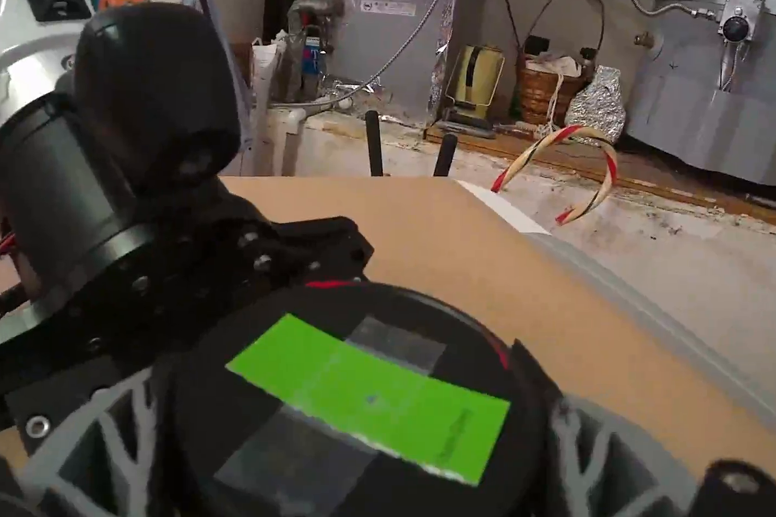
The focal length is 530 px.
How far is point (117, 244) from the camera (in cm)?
13.2
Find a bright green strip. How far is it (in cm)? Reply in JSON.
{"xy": [369, 408], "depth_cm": 9.4}
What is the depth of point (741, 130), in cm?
112.0
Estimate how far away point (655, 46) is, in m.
1.313
